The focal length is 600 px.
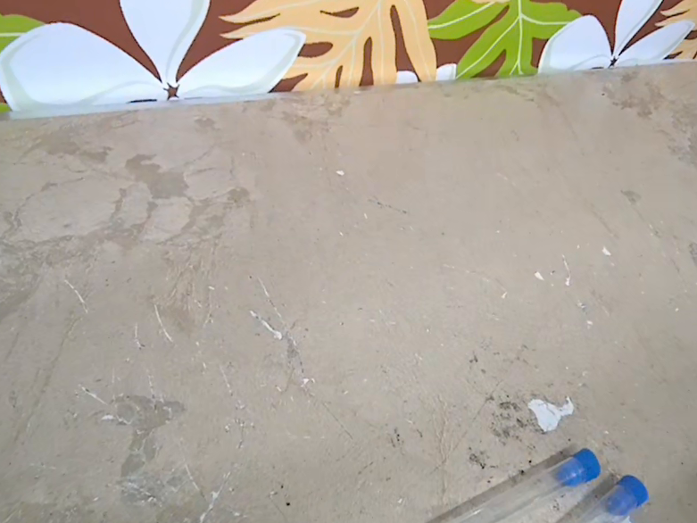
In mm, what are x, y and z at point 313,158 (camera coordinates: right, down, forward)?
(-23, -70, 471)

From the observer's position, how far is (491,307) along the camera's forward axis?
15.44 inches

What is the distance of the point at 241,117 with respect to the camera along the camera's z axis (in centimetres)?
49.3

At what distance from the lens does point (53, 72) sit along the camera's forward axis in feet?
1.593

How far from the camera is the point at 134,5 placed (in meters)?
0.479

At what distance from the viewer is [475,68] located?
0.635m

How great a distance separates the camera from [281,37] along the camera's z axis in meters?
0.535

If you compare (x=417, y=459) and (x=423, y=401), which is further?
(x=423, y=401)

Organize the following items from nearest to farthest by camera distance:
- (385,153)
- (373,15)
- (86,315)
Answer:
(86,315) → (385,153) → (373,15)

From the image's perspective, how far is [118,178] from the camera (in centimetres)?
42.6

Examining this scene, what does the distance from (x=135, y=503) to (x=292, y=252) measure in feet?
0.578

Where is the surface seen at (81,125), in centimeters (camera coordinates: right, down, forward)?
(-18.2, -8.5, 45.7)

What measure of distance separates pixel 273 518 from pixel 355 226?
0.205m

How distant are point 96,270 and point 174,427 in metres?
0.111

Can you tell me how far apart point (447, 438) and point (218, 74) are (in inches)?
13.96

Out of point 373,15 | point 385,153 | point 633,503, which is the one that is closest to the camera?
point 633,503

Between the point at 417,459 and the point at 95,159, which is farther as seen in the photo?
the point at 95,159

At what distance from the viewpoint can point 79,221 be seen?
0.394 meters

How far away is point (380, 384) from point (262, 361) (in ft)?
0.220

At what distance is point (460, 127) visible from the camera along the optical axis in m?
0.536

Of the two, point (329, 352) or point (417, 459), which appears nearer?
point (417, 459)

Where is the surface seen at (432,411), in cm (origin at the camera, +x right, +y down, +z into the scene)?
(4.9, 8.0, 32.9)

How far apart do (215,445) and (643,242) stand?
1.172 ft
